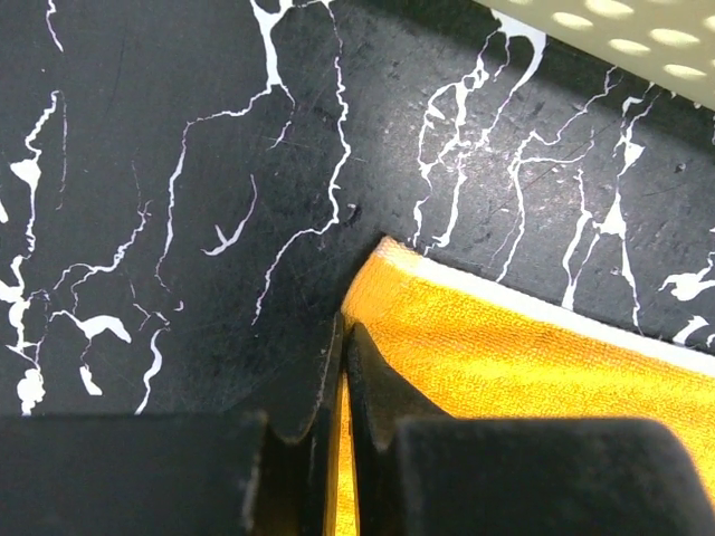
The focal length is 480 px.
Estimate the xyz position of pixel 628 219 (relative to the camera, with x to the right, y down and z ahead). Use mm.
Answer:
(81, -14, 144)

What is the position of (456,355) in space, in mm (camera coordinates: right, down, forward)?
(31, 27, 151)

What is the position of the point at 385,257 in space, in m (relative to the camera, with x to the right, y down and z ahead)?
(0.008, -0.003, 0.142)

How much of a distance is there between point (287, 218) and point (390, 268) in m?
0.033

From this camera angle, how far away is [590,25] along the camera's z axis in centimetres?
10.7

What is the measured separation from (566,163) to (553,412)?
0.259ft

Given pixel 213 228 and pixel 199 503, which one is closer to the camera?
pixel 199 503

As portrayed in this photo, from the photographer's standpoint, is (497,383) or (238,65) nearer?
(238,65)

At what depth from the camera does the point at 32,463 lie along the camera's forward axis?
3.2cm

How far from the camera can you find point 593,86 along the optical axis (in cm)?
13.4

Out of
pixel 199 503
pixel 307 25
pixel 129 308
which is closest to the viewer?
pixel 199 503

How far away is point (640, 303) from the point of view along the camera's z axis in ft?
0.499

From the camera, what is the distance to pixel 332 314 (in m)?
0.150

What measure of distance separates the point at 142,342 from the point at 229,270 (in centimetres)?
3.7

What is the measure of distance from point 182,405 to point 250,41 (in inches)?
4.46

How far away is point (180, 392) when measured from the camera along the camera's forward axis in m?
0.156

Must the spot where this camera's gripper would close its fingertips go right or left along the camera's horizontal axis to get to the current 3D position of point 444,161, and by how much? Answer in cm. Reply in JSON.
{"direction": "right", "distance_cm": 2.9}

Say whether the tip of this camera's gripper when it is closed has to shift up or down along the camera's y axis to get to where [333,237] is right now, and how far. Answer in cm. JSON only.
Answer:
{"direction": "up", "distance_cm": 2.9}

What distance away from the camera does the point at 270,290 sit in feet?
0.482

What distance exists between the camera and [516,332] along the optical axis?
0.149 metres

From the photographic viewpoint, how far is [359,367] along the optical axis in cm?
10.5

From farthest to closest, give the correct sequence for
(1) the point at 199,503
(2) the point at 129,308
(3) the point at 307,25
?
(2) the point at 129,308 → (3) the point at 307,25 → (1) the point at 199,503

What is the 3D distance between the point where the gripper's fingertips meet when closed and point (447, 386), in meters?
0.037

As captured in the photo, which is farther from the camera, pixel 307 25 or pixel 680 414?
pixel 680 414

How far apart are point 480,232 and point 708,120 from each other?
0.071 m

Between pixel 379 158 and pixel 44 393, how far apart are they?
131 millimetres

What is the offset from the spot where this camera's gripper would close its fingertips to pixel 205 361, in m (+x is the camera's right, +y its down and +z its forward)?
(-0.045, 0.010, 0.004)
